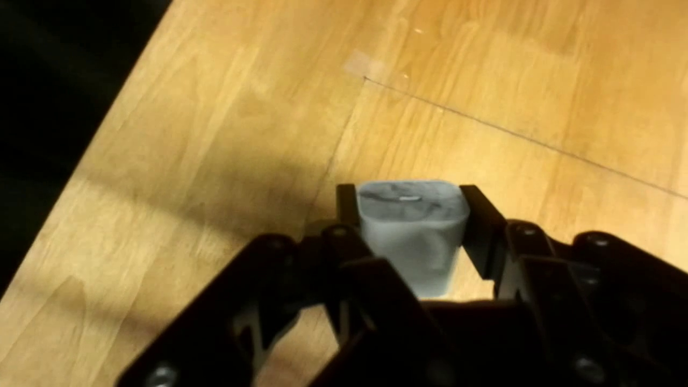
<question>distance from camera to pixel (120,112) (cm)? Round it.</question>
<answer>About 27 cm</answer>
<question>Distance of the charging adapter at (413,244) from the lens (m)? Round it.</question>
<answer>About 0.15 m</answer>
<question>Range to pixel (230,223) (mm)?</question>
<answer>About 262 mm</answer>
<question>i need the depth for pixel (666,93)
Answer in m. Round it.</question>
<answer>About 0.33 m</answer>
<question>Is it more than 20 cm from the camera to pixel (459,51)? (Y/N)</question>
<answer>Y</answer>
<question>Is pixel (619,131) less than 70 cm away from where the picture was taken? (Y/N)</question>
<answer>Y</answer>
